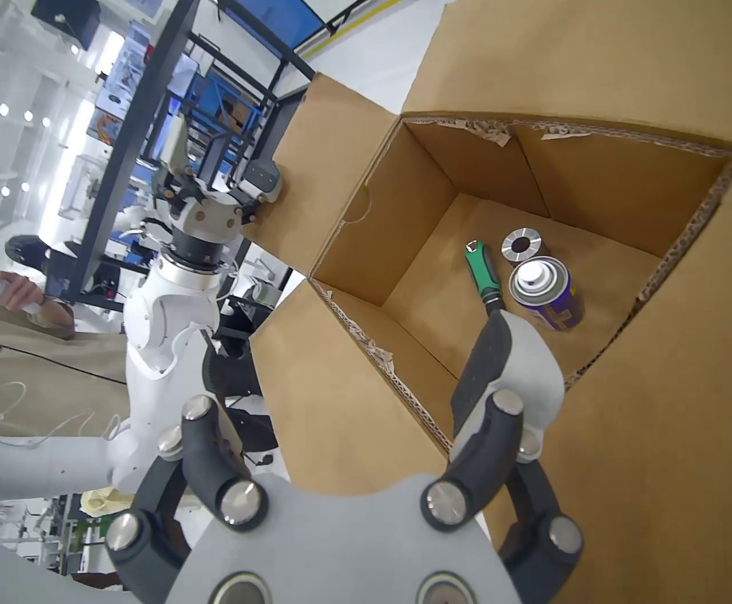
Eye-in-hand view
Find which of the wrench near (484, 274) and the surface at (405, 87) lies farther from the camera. surface at (405, 87)
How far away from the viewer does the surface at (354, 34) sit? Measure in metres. 2.468
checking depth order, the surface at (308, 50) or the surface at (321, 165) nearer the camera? surface at (321, 165)
